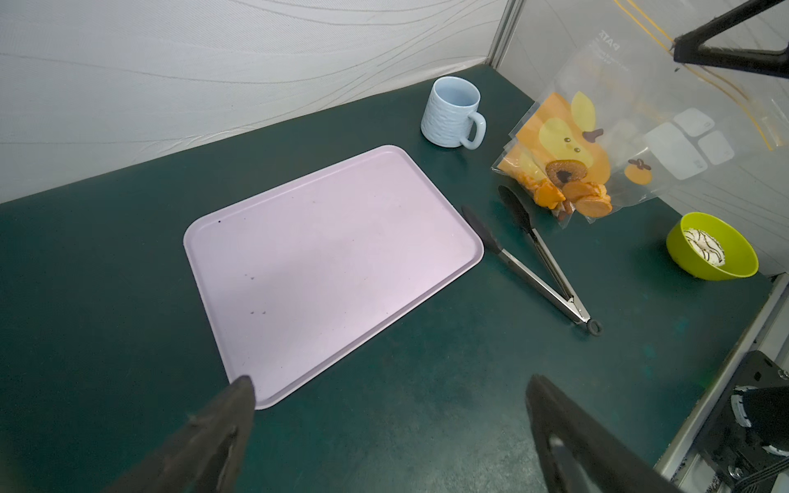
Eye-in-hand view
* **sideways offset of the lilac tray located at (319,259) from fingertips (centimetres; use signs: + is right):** -10
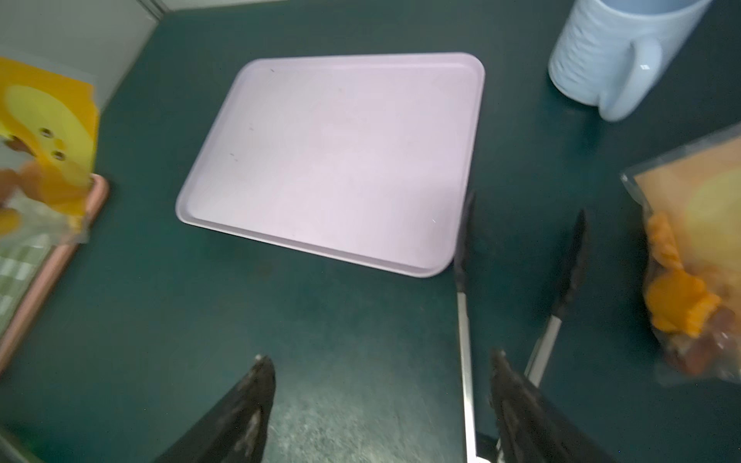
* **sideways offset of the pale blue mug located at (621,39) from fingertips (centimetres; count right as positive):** 21
